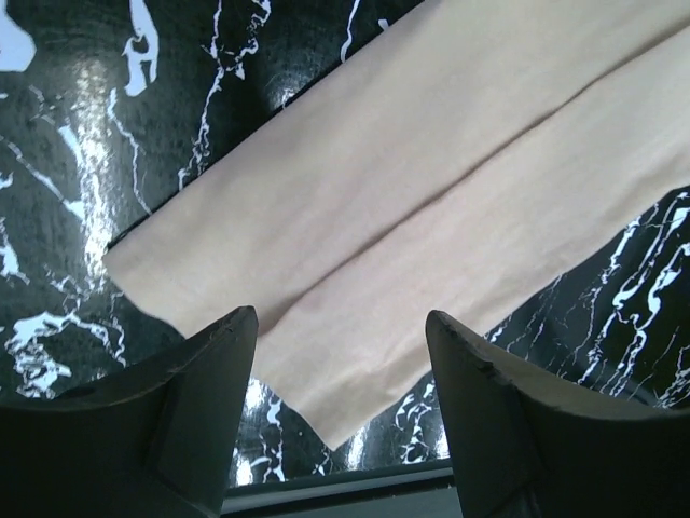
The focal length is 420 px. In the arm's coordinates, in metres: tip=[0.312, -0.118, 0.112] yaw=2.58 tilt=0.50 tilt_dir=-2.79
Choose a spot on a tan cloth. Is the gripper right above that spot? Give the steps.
Tan cloth: pixel (303, 204)
Going straight down, the gripper lands at: (286, 219)
Offset right in the picture ≈ 0.009 m
Offset up in the picture ≈ 0.008 m
Picture right, in the arm's axes = (cos(yaw), sin(yaw)) = (cos(2.58), sin(2.58)) = (-0.846, 0.533)
Picture up, in the arm's axes = (-sin(yaw), cos(yaw)) = (-0.533, -0.846)
Move = offset right * picture right + offset up * picture up = 0.009 * (-0.846, 0.533) + 0.008 * (-0.533, -0.846) = (-0.012, -0.002) m
New position = tip + move = (0.312, -0.118) + (-0.012, -0.002) = (0.300, -0.120) m
Length of the move = sqrt((-0.012)^2 + (-0.002)^2) = 0.012 m
Lined up (within 0.02 m)? 0.012 < 0.02, so yes
